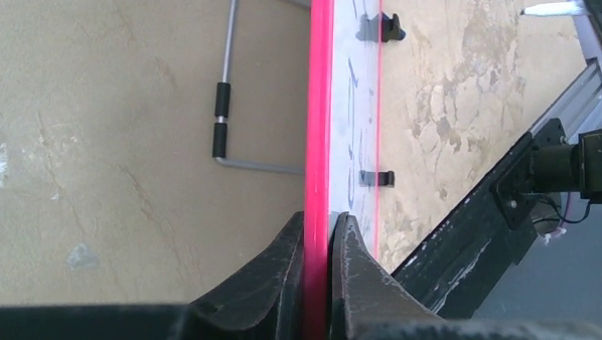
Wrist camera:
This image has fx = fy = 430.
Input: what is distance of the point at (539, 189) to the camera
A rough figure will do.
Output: 54 cm
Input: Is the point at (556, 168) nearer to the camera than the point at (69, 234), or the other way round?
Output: the point at (69, 234)
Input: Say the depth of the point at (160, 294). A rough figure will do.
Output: 31 cm
